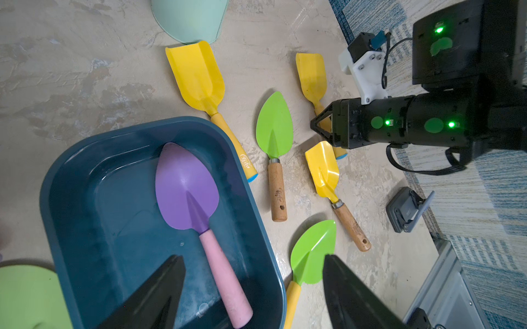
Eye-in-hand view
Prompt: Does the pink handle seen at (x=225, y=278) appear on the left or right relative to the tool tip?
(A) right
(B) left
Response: (B) left

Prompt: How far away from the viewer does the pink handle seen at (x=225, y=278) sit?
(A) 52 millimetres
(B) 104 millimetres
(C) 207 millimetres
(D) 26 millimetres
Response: (C) 207 millimetres

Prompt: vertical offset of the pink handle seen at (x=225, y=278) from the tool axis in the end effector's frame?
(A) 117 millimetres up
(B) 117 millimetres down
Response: (B) 117 millimetres down

